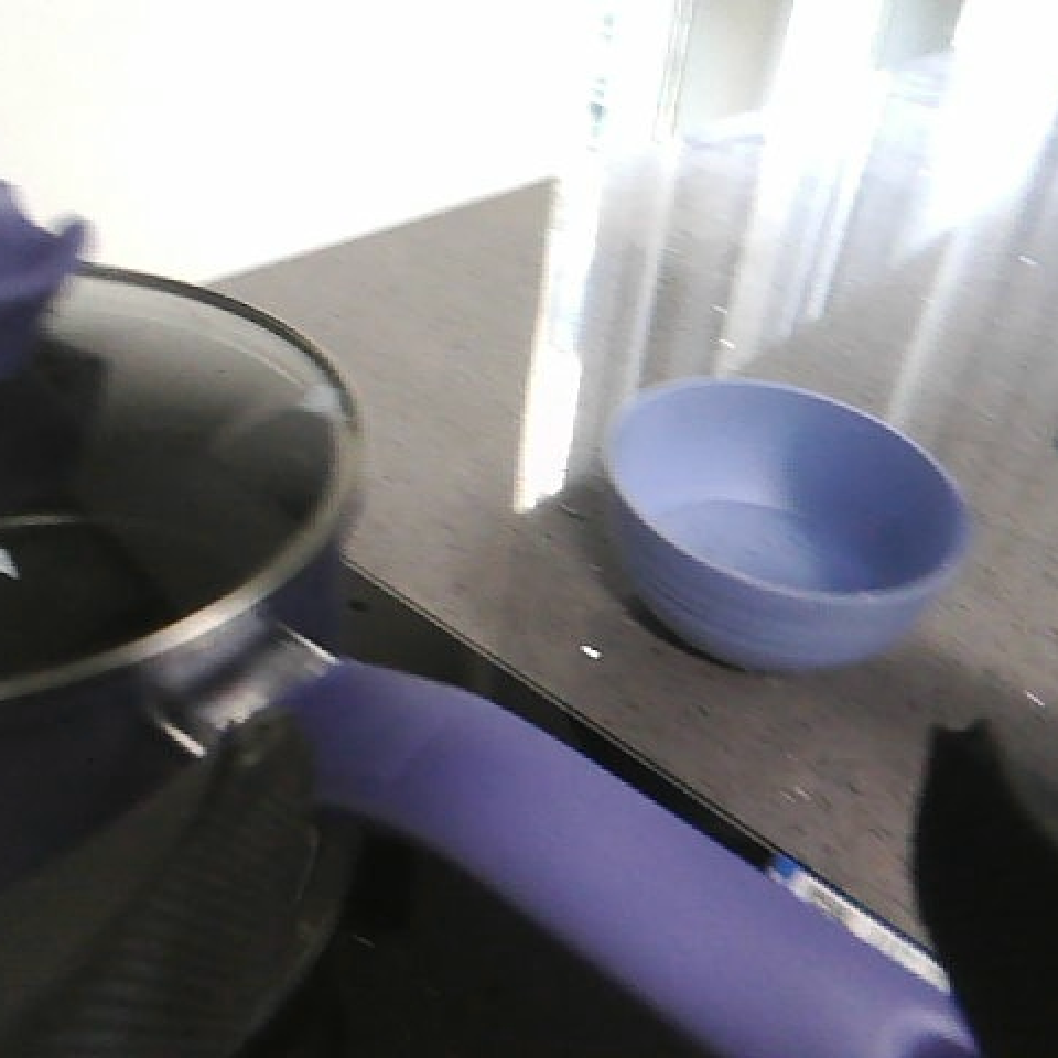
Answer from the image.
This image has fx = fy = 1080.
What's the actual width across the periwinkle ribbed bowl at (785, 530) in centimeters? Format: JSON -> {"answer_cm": 14.6}
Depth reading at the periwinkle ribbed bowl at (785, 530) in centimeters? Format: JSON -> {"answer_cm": 49.7}
